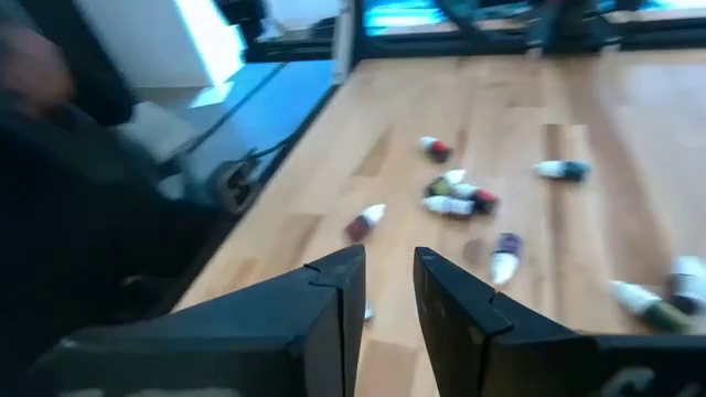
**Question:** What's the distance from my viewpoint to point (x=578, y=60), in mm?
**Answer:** Approximately 551 mm

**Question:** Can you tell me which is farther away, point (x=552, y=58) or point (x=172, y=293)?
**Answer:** Point (x=552, y=58)

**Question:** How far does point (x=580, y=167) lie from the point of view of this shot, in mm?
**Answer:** Approximately 352 mm

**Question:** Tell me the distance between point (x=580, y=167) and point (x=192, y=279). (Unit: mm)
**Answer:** Approximately 395 mm

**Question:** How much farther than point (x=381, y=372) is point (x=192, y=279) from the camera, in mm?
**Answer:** Approximately 92 mm

